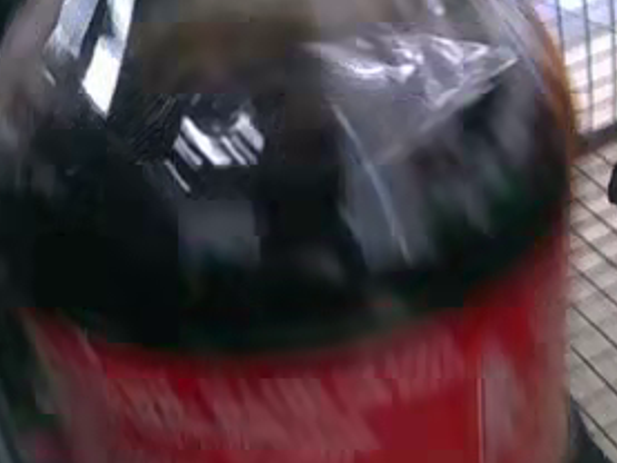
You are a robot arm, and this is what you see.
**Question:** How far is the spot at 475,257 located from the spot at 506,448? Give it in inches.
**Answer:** Around 0.9 inches, point to point.

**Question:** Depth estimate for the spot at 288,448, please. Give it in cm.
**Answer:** 7.7 centimeters from the camera.

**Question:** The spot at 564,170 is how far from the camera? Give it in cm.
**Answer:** Somewhere near 8.7 centimeters.

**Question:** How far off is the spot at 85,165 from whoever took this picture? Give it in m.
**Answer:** 0.078 meters.

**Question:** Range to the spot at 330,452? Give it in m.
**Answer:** 0.078 meters, roughly.

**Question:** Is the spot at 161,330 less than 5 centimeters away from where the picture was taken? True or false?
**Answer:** false

